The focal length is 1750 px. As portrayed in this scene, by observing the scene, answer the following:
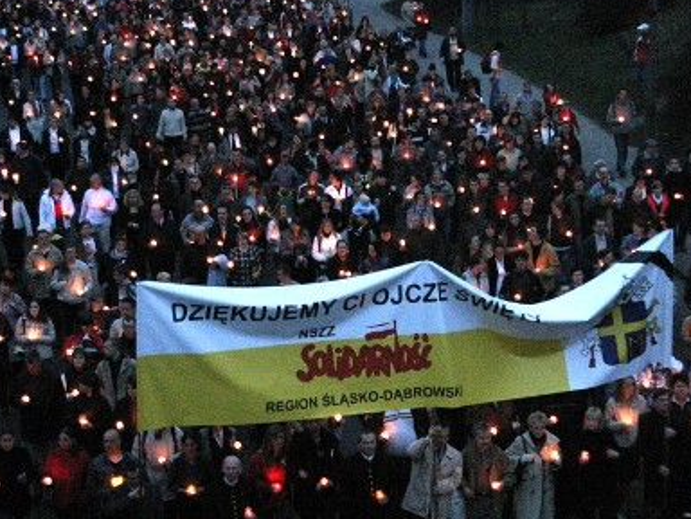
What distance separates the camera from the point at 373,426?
13912 mm

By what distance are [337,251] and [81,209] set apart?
172 inches

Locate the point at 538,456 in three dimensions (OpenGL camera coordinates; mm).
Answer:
(1455, -1482, -13099)

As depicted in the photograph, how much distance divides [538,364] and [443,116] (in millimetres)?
17669

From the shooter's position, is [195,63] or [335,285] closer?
[335,285]

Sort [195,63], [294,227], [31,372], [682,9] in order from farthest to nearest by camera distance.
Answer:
[682,9] > [195,63] > [294,227] > [31,372]

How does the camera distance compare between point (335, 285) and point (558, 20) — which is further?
point (558, 20)

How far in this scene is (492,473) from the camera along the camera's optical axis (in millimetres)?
13015

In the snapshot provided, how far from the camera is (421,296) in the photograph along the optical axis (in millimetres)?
11987

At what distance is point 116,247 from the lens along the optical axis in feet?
68.3

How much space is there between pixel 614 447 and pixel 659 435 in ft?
1.41

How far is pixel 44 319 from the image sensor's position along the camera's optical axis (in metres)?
17.2

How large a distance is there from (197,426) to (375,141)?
16.3 meters

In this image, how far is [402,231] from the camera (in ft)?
73.0

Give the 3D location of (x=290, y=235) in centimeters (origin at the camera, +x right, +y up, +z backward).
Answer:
(-64, 29, -2068)

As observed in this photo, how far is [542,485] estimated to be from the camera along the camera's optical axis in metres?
13.1

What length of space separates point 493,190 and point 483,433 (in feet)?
35.8

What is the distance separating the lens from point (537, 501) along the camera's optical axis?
1314 cm

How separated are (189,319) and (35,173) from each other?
13825 millimetres

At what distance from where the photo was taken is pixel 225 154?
85.6ft

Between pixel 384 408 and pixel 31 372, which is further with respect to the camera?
pixel 31 372

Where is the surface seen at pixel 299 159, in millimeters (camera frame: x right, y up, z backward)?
(-671, 1465, -25812)

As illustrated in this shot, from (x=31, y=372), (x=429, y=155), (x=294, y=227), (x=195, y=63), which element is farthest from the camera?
(x=195, y=63)
